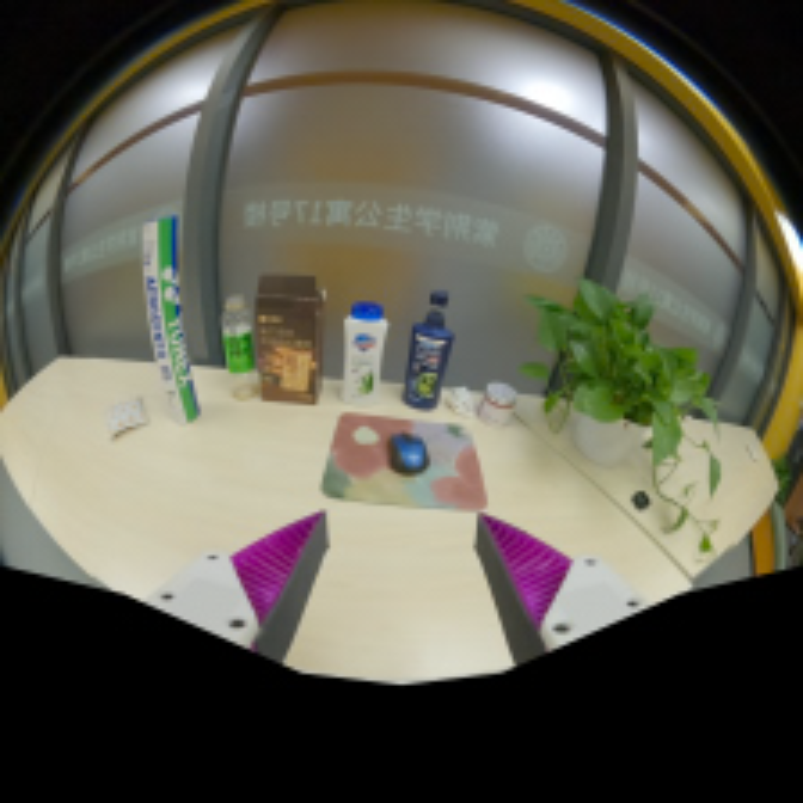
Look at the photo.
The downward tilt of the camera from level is 34°.
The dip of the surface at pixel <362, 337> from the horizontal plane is 88°.
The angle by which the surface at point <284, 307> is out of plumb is 1°.
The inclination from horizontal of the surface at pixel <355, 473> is 1°.
